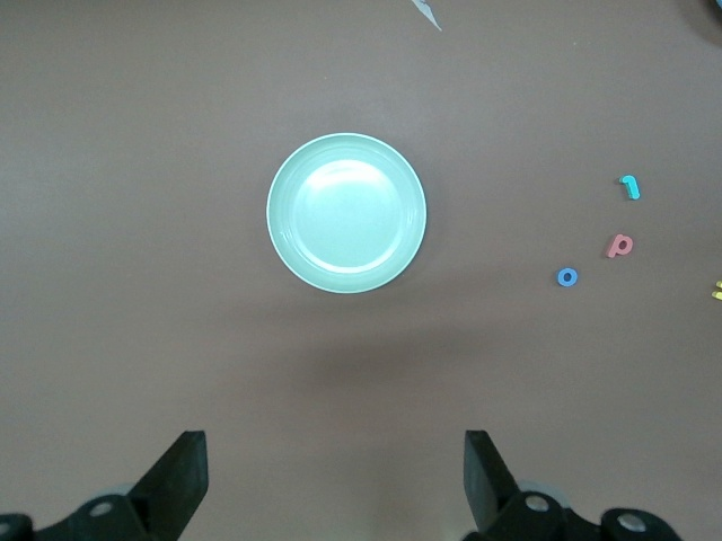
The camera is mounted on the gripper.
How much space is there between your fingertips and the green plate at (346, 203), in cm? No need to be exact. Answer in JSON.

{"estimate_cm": 42}

